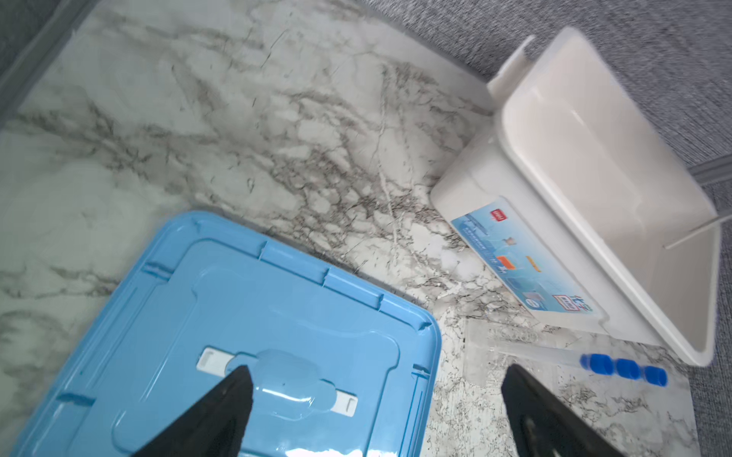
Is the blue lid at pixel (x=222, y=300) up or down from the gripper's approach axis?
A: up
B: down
B
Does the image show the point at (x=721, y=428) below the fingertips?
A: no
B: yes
B
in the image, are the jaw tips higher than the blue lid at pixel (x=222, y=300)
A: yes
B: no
B
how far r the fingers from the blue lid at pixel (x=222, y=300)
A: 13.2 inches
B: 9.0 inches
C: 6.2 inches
B
